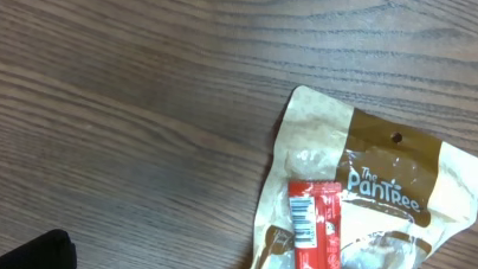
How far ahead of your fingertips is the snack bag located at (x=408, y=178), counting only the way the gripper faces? 142mm
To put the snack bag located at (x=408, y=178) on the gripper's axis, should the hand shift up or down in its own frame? down
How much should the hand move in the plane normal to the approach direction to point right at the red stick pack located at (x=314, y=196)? 27mm right; 80mm down
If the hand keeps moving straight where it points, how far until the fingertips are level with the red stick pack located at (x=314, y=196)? 126mm
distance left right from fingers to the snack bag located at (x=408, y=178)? 92mm right
